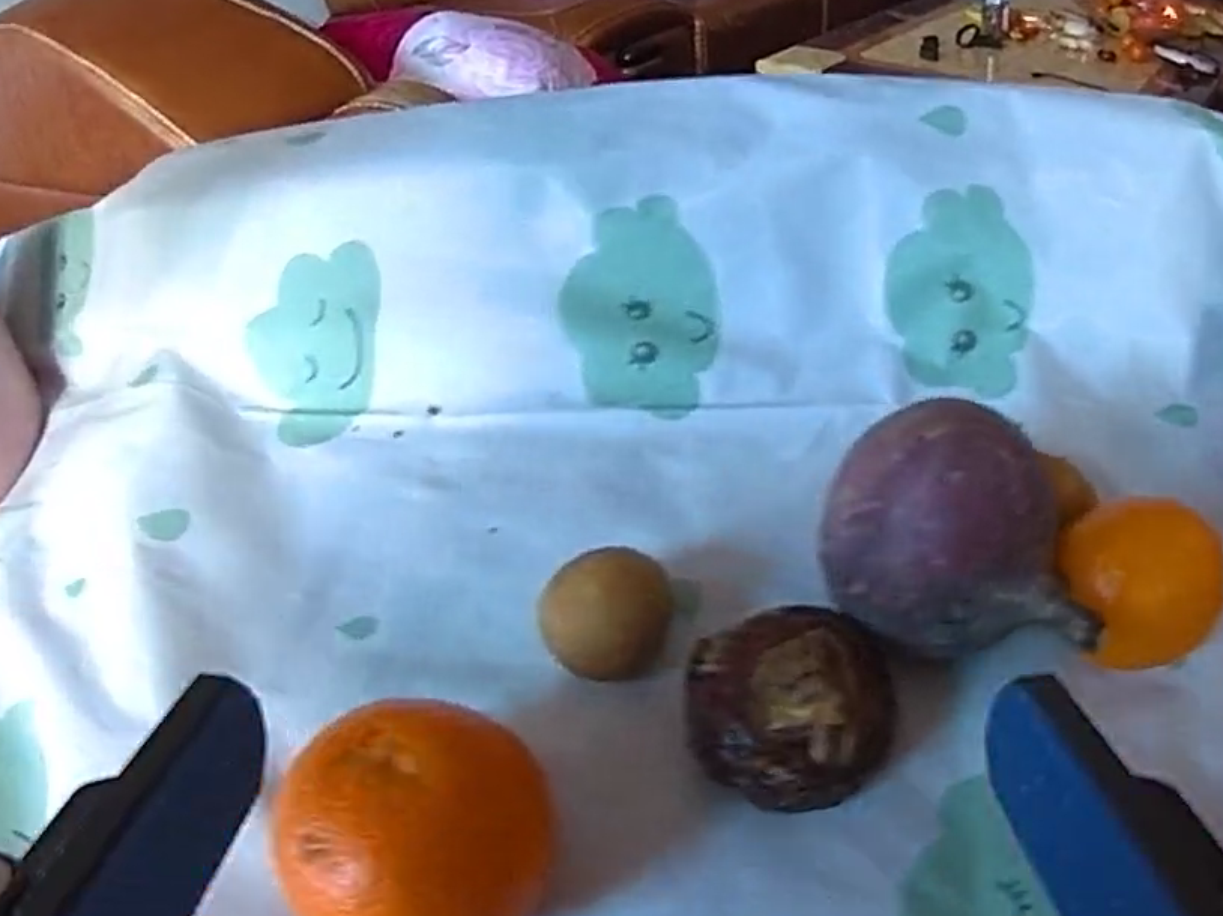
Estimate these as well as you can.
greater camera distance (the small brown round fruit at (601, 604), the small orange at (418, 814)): The small brown round fruit.
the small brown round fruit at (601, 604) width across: 3cm.
